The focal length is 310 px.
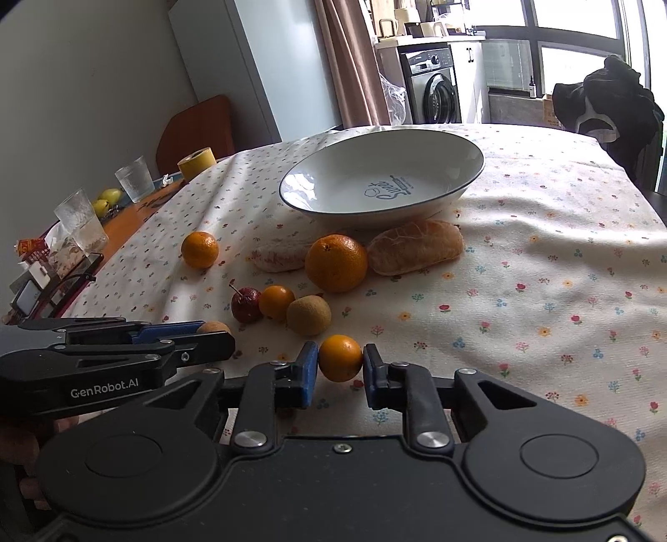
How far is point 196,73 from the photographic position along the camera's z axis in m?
1.06

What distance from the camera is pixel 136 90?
96.3 cm

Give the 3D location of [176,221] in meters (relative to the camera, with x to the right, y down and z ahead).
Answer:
(-0.255, -0.083, 0.425)

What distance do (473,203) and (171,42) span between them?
60.28 inches

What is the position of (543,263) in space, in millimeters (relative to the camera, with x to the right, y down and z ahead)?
(147, -9, 193)

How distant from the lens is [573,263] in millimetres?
182

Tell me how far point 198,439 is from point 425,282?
18.3 cm

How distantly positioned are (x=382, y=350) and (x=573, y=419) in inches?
5.17

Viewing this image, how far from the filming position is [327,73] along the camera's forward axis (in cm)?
107.9

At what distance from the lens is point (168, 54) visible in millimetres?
987

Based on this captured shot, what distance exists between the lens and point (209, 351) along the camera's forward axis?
0.17 meters

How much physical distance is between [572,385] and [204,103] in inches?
55.31

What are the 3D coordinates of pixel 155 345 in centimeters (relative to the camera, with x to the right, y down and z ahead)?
(-9.9, 3.7, 14.0)

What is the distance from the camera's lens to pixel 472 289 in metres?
0.20

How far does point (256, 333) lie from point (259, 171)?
0.36 metres

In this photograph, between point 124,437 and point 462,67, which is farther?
point 462,67

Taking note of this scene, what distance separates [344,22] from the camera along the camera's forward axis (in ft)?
3.14

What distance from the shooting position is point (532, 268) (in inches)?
7.58

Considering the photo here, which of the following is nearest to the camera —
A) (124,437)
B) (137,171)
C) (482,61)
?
(124,437)

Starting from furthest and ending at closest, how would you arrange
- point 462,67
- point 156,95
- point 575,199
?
1. point 462,67
2. point 156,95
3. point 575,199

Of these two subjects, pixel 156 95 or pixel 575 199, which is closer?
pixel 575 199

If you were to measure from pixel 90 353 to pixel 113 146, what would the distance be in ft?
4.47

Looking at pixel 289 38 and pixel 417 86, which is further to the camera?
pixel 417 86
